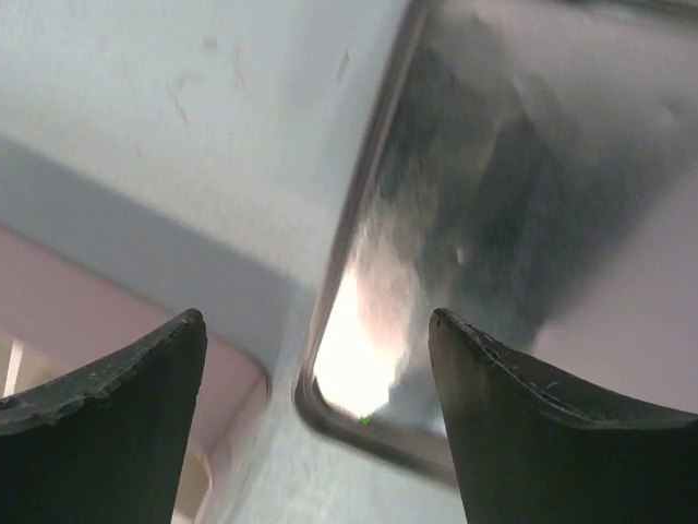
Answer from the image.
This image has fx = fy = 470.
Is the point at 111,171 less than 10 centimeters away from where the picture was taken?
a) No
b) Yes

a) No

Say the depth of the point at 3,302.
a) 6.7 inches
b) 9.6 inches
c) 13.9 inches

a) 6.7 inches

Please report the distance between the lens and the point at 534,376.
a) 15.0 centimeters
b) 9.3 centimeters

b) 9.3 centimeters

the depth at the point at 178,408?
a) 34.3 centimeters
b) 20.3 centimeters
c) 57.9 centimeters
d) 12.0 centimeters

d) 12.0 centimeters

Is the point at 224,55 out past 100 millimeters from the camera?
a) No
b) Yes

b) Yes

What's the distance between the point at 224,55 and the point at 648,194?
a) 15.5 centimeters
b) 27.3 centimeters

a) 15.5 centimeters

